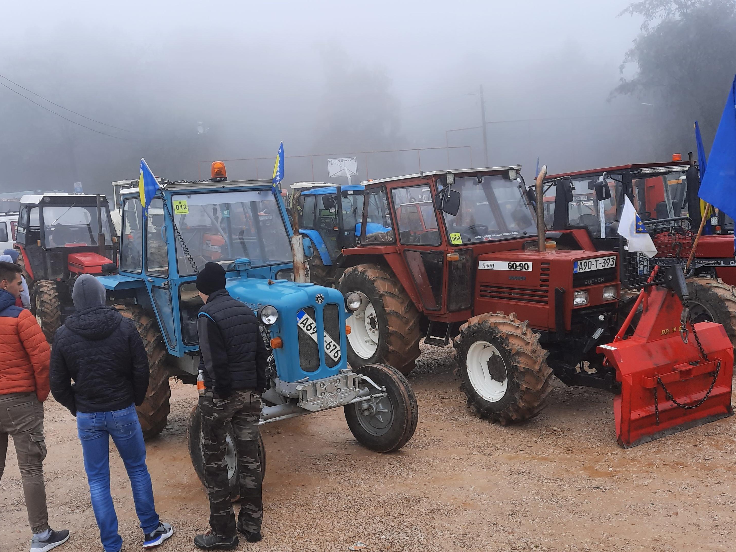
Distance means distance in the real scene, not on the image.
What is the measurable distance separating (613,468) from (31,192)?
3738cm

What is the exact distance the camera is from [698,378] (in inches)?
212

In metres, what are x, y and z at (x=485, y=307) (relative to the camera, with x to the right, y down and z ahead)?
(1.17, 0.32, 6.49)

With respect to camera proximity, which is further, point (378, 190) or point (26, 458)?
point (378, 190)

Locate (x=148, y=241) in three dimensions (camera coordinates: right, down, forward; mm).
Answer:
(-1856, -292, 5373)

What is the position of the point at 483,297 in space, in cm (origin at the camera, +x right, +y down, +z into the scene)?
(114, 21, 649)

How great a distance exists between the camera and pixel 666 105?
98.6ft

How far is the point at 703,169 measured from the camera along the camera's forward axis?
7.01m

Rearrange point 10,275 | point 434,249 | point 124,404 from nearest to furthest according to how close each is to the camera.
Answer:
point 124,404
point 10,275
point 434,249

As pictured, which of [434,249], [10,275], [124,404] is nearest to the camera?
[124,404]

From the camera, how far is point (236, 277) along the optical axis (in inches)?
205

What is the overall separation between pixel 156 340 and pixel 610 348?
366cm

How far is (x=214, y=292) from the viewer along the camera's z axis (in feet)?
12.6

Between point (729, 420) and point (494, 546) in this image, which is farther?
point (729, 420)

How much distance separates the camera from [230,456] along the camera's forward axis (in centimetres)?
430

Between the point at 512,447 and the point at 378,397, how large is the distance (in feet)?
3.87

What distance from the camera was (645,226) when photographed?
7390mm

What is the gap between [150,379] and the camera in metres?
5.25

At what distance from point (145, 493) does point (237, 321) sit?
3.73 feet

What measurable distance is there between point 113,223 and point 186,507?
793 centimetres

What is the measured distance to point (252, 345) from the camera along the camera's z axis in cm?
380

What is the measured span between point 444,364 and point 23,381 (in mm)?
5268

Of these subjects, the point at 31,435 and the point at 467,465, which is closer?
the point at 31,435
